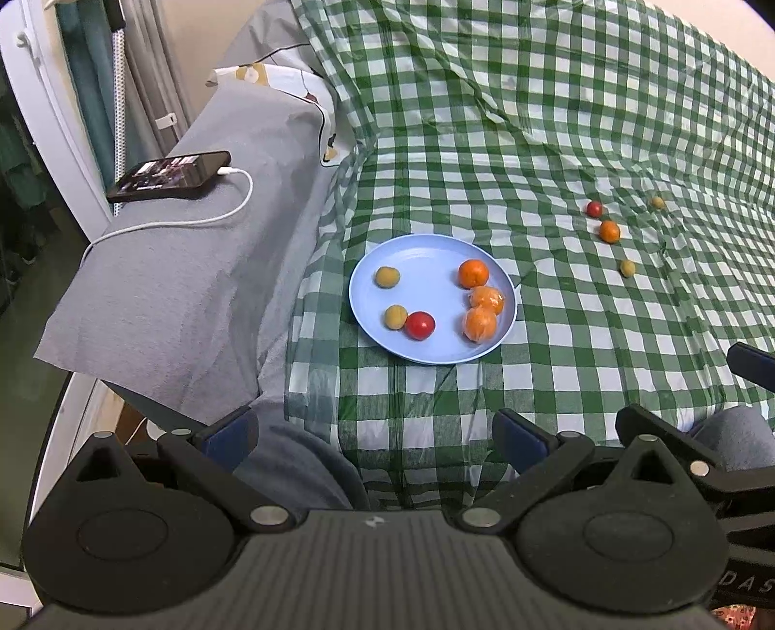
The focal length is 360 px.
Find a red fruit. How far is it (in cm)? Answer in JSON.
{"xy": [421, 324], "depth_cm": 38.4}
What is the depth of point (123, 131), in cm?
51.6
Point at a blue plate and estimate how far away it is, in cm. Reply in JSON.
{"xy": [426, 261], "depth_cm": 46.3}
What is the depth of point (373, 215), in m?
0.518
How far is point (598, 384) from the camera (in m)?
0.355
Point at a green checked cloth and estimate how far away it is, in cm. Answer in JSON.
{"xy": [493, 117], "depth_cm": 59.6}
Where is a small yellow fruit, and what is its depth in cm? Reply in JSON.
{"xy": [386, 276], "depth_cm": 43.0}
